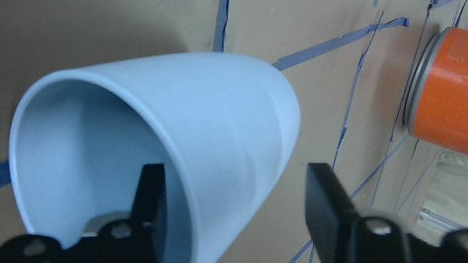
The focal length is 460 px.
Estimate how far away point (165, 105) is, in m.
0.129
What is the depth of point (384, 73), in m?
0.534
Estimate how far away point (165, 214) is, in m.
0.136
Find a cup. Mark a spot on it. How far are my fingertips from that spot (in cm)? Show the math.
Where the fingertips would meet: at (238, 185), depth ≈ 15.9 cm
Cup: at (211, 115), depth ≈ 14.0 cm
Ahead = object depth - fingertip depth = 14.0 - 15.9 = -1.9 cm
Right of the fingertips ≈ -1.0 cm
Down from the fingertips ≈ -2.6 cm
Distance = √(ahead² + right² + down²) = √((-1.9)² + (-1.0)² + (-2.6)²) = 3.4 cm
